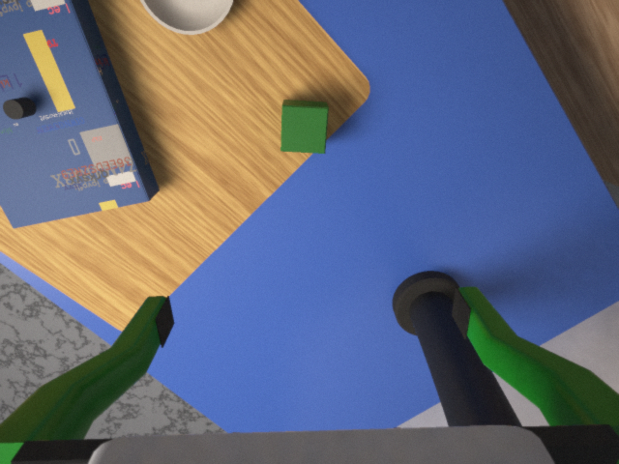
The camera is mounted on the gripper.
distance camera the cube at (x=304, y=126)
[centimetres]
Answer: Approximately 39.3 centimeters
Give me the depth of the book at (x=70, y=120). [centimetres]
Answer: Approximately 39.7 centimeters
dist the cap at (x=19, y=107) to the book at (x=70, y=120), in centimetres?
Answer: Approximately 4.0 centimeters
